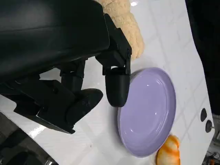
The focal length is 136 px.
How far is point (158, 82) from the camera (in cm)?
34.2
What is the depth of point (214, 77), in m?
0.792
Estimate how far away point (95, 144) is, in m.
0.247
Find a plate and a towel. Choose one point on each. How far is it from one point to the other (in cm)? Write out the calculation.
Plate: pixel (148, 113), depth ≈ 33.0 cm
Towel: pixel (125, 24), depth ≈ 19.7 cm
Difference in the image plane ≈ 17.5 cm
Depth difference = 33.0 - 19.7 = 13.3 cm
Distance = √(difference in the image plane² + depth difference²) = √(17.5² + 13.3²) = 22.0 cm
